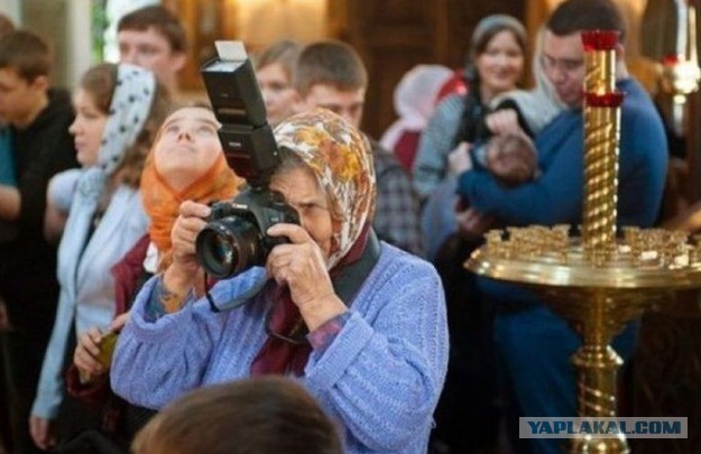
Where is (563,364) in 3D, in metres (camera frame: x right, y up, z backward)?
(0.52, -0.34, -5.84)

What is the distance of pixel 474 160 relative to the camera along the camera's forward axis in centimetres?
634

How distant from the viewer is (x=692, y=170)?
7.10m

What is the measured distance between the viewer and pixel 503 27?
8489 mm

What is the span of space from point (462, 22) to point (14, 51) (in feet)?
26.1

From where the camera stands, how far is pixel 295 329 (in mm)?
3326

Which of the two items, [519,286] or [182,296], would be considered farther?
[519,286]

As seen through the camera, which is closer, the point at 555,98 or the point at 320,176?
the point at 320,176

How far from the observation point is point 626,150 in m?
5.65

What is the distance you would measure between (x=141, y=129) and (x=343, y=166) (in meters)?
1.93

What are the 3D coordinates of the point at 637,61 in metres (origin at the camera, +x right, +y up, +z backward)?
(1.40, 0.81, -11.66)

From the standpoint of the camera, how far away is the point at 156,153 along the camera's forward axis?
4.23 meters

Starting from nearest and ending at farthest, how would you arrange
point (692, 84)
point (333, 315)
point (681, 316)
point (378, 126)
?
point (333, 315) → point (681, 316) → point (692, 84) → point (378, 126)

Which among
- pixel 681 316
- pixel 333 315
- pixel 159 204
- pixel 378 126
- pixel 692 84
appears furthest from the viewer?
pixel 378 126

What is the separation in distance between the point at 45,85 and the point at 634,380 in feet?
6.61

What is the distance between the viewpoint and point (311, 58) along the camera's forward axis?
247 inches

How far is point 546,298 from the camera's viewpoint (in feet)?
15.6

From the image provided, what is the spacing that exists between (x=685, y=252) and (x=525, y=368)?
1245 mm

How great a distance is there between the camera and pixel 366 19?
14776 mm

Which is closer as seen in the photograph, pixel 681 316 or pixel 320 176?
pixel 320 176

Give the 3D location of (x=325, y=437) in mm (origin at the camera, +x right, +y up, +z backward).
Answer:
(-23, -196, -2218)

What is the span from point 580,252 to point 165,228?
959 mm

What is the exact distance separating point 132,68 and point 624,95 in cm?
119
